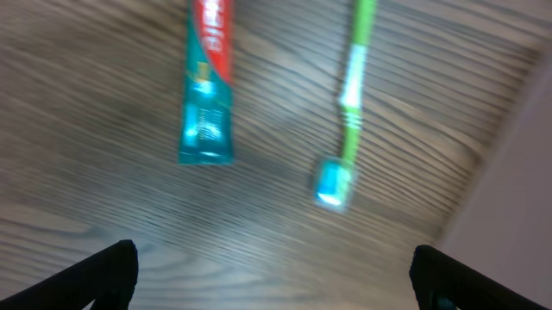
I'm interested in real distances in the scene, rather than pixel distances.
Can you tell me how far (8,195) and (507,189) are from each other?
334 mm

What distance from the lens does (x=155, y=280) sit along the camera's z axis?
0.687 feet

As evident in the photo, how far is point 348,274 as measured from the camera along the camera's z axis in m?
0.23

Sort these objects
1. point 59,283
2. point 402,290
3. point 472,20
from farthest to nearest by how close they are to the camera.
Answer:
1. point 402,290
2. point 472,20
3. point 59,283

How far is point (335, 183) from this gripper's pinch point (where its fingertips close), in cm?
11.1

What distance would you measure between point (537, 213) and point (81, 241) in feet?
1.04

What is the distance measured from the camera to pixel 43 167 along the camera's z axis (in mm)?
177

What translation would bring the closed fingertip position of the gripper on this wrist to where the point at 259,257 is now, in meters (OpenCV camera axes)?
(-0.013, 0.045, 0.120)

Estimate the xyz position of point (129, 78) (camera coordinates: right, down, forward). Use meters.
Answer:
(-0.090, -0.047, 0.169)

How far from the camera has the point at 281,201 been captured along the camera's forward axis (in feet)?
0.67

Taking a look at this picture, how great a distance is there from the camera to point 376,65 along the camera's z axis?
7.32 inches

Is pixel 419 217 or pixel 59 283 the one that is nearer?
pixel 59 283

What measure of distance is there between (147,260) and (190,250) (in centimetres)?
3.2

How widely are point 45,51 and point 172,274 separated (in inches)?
6.58

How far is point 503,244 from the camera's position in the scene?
0.648 feet

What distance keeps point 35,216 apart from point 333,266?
217mm

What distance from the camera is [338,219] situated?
0.705 feet

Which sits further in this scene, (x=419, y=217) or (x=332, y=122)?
(x=419, y=217)

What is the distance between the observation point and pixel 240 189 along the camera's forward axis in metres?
0.20

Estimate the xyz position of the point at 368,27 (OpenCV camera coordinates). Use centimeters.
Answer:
(5.8, -8.1, 17.6)

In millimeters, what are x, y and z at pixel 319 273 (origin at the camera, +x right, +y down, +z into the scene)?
(34, 95, 227)

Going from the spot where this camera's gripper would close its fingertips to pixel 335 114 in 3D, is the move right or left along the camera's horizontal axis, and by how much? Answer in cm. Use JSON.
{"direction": "right", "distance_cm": 4.0}

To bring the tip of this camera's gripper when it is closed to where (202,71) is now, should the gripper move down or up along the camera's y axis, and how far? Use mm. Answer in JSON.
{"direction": "up", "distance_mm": 83}

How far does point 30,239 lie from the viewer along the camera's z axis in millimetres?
189

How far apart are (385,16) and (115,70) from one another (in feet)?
0.56

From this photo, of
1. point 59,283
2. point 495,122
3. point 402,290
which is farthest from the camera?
point 402,290

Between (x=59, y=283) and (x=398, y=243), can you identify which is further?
(x=398, y=243)
